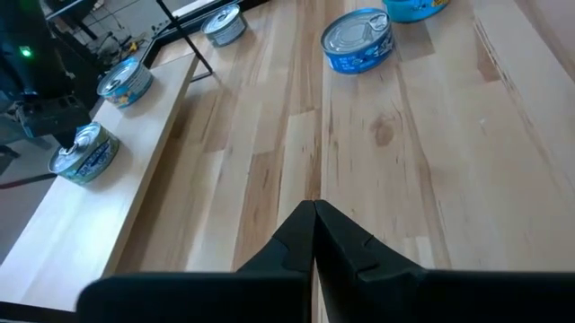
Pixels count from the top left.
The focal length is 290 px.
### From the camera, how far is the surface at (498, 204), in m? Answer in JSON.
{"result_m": 0.213}

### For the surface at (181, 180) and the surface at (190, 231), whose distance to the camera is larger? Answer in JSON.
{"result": "surface at (181, 180)"}

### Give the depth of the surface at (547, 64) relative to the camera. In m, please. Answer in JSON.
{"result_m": 0.262}

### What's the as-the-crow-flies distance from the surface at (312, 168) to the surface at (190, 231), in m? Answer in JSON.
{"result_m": 0.153}

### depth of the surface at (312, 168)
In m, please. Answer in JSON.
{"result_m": 0.303}

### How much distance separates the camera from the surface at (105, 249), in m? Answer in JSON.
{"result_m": 0.296}

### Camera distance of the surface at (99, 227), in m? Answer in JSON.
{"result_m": 0.321}

